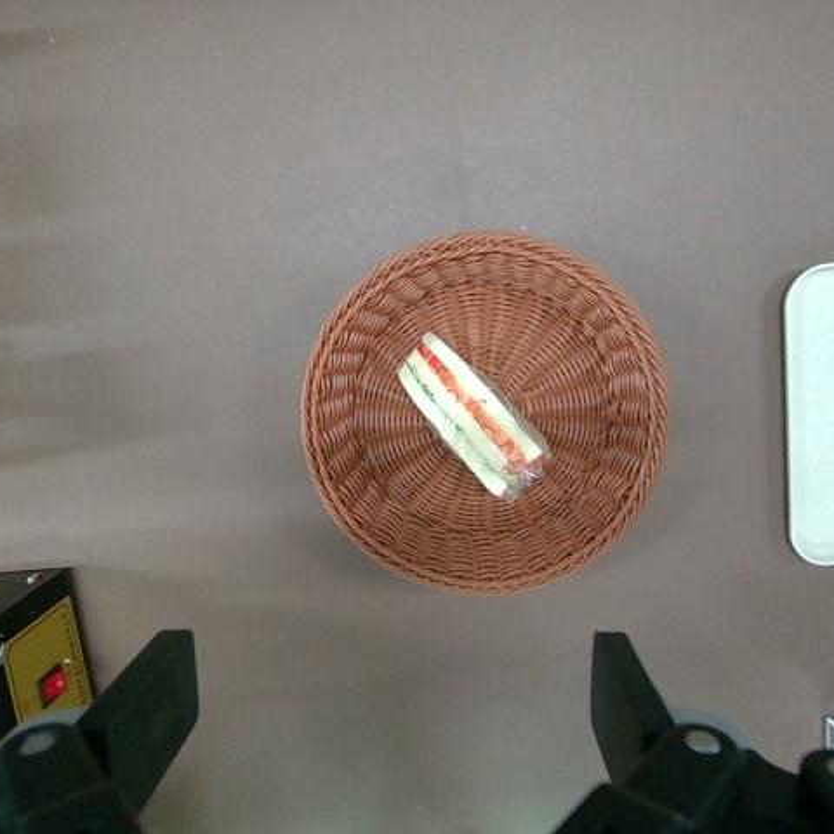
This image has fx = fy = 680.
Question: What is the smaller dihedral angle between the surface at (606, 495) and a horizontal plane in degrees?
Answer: 55°

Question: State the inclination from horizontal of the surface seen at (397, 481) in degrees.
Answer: 3°

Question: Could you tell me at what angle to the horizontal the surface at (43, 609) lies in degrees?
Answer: 89°

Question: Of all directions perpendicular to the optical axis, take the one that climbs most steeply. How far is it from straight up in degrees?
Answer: 79°

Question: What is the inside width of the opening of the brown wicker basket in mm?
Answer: 272 millimetres

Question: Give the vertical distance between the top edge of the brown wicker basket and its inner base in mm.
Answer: 45 millimetres

